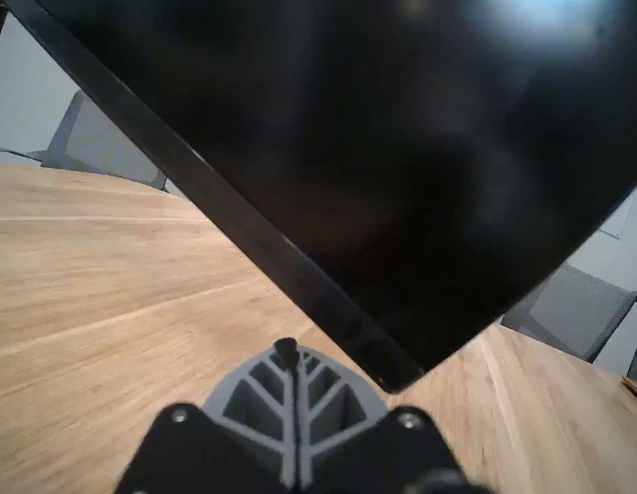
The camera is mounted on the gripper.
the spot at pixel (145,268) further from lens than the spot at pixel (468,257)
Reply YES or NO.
YES.
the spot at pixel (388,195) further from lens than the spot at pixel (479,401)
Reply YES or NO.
NO.
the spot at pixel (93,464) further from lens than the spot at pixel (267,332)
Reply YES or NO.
NO.
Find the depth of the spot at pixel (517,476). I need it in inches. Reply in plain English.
Along the camera's viewing axis, the spot at pixel (517,476) is 6.9 inches out.
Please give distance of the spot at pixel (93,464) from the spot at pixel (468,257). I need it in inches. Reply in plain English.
As the crow flies, the spot at pixel (93,464) to the spot at pixel (468,257) is 5.6 inches.
